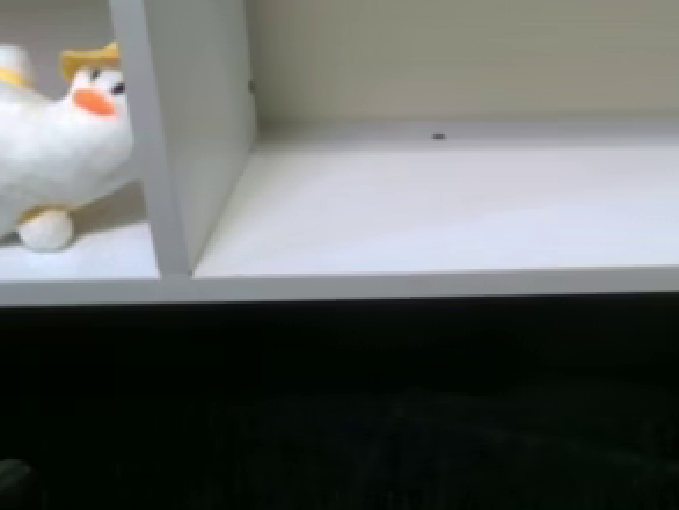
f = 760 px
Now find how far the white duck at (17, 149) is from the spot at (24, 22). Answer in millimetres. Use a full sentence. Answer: The distance of the spot at (24, 22) from the white duck at (17, 149) is about 151 millimetres.
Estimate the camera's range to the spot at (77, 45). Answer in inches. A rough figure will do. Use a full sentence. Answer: Along the camera's viewing axis, the spot at (77, 45) is 18 inches out.
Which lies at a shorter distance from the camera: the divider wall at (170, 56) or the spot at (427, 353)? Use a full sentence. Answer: Looking at the divider wall at (170, 56) and the spot at (427, 353), what sits nearer the lens is the divider wall at (170, 56).
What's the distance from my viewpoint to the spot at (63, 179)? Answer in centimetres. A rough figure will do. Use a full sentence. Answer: The distance from the camera to the spot at (63, 179) is 34 centimetres.
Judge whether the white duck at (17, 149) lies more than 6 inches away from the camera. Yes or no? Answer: Yes
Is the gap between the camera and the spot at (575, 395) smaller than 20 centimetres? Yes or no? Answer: No
